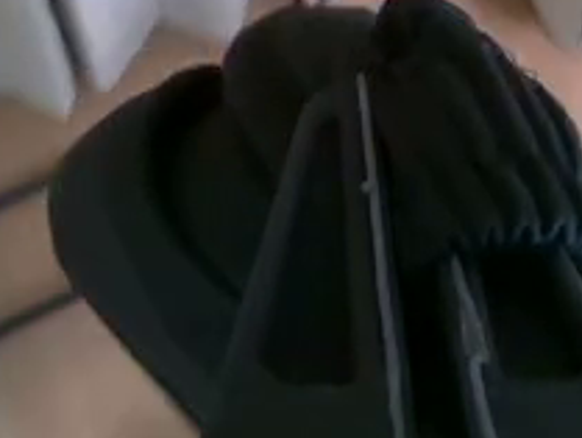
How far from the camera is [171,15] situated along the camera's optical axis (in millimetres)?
1275

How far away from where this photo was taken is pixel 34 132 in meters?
1.29

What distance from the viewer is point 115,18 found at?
111.1 cm

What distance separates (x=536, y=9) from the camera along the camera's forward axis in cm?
141.2

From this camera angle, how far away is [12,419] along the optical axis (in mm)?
1212

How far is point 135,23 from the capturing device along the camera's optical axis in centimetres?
118.8

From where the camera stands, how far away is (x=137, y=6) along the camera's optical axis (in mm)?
1156

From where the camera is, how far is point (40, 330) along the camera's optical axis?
123.8 centimetres

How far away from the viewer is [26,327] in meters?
1.24

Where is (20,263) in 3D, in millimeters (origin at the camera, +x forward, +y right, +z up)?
(1252, -367, -58)
